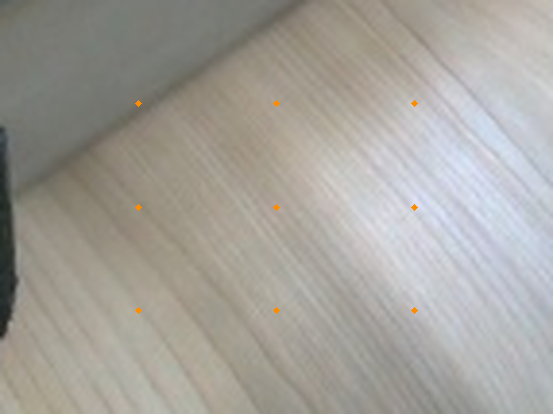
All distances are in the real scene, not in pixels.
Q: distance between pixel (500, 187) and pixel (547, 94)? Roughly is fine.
approx. 3 centimetres
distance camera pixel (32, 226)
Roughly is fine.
approx. 23 centimetres
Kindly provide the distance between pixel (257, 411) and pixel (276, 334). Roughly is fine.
approx. 2 centimetres
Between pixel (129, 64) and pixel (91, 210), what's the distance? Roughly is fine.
approx. 4 centimetres
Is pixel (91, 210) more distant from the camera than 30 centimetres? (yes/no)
no
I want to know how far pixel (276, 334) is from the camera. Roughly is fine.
approx. 21 centimetres
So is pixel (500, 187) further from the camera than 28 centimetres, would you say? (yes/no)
no
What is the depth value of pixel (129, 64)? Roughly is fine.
approx. 21 centimetres
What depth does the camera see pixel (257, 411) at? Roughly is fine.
approx. 20 centimetres
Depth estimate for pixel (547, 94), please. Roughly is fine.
approx. 23 centimetres
